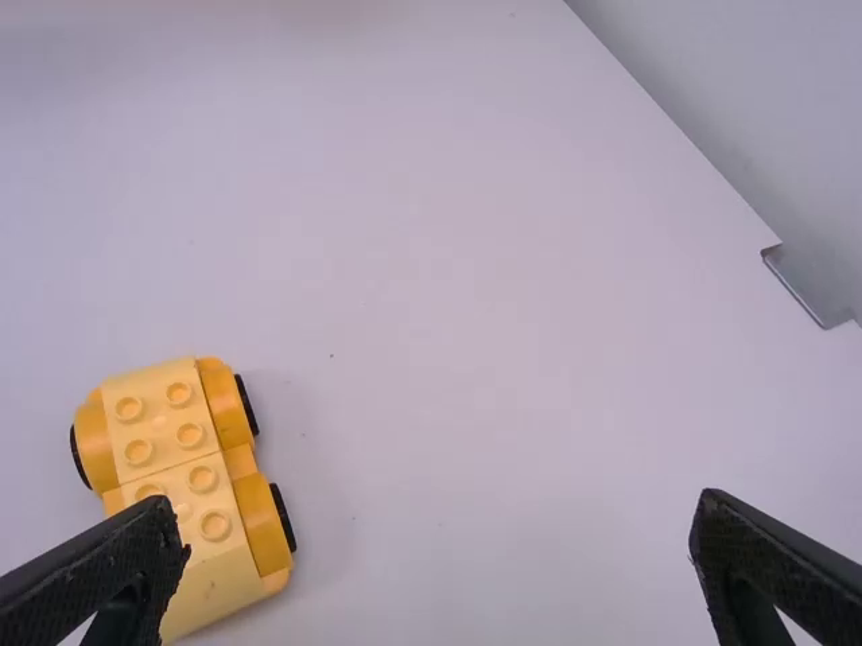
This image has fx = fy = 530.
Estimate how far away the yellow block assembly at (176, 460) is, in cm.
18.5
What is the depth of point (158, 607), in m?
0.09
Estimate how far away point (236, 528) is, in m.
0.17
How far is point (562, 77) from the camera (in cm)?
41.5
